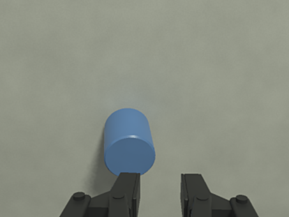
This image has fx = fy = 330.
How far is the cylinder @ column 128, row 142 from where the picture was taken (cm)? 19.6
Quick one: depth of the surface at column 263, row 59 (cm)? 22.2
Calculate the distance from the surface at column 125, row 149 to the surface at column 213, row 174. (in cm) 9.7
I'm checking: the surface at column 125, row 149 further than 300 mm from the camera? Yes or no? No.
